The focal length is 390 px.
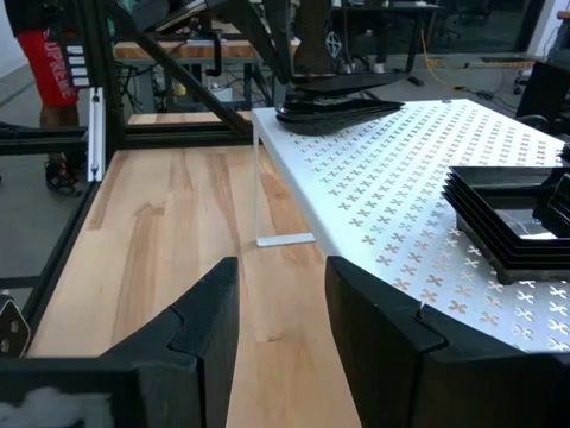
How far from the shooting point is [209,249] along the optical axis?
423mm

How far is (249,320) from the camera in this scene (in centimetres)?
34.0

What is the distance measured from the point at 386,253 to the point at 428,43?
5.061m

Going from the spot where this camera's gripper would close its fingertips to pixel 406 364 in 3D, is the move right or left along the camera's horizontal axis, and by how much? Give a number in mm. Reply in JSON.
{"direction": "right", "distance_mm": 20}

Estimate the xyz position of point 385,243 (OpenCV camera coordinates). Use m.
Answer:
(0.048, 0.014, 0.193)

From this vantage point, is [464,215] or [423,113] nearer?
[464,215]

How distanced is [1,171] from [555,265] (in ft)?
9.047

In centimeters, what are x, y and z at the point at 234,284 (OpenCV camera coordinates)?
(-1.2, 1.6, 8.9)

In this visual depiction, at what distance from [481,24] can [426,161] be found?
5.200m

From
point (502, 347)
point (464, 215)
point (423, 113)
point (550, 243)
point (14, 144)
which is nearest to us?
point (502, 347)

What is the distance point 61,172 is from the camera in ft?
6.943

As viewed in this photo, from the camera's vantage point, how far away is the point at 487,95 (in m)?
3.762

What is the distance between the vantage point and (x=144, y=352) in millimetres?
57

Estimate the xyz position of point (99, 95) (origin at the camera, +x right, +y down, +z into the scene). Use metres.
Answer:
(-0.283, -0.180, 0.567)

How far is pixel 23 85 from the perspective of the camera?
11.068 feet

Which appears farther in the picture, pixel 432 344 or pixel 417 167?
pixel 417 167

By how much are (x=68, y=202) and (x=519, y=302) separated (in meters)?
2.187

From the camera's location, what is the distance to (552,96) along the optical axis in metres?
3.053

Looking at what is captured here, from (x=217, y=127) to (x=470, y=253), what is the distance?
565mm

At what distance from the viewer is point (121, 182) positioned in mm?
539

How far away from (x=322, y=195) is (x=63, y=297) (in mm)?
272

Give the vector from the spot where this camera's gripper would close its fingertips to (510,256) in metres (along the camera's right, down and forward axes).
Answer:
(0.084, -0.002, 0.045)

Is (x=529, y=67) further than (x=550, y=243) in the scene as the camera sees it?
Yes

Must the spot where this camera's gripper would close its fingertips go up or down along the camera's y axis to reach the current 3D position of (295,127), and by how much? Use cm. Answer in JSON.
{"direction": "up", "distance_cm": 8.6}

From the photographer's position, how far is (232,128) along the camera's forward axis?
65.8 centimetres

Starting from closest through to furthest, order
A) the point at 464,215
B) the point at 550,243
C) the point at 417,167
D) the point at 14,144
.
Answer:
the point at 550,243 → the point at 464,215 → the point at 417,167 → the point at 14,144

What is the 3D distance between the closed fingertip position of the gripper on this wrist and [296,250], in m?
0.322
